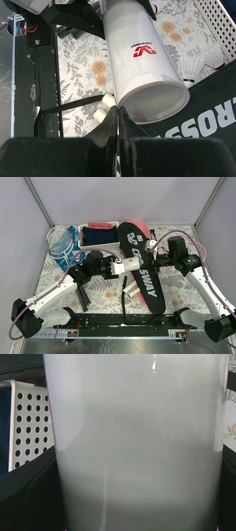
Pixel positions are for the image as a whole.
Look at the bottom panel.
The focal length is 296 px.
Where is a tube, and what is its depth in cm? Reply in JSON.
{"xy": [137, 374], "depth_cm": 8.0}
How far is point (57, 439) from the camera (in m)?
0.099
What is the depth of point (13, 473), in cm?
9.6
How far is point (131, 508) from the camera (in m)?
0.092
